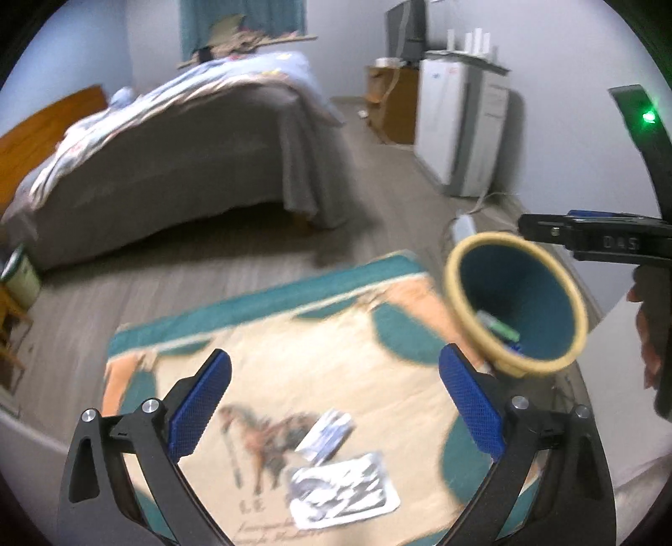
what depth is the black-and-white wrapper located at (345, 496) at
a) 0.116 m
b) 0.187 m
b
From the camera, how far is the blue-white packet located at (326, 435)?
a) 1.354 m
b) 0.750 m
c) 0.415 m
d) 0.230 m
d
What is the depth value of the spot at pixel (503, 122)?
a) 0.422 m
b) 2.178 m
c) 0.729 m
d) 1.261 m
c
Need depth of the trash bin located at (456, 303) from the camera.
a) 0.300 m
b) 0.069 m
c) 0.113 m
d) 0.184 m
a
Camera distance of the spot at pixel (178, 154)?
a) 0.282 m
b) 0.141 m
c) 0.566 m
c
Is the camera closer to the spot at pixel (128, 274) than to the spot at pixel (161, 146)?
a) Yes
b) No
b
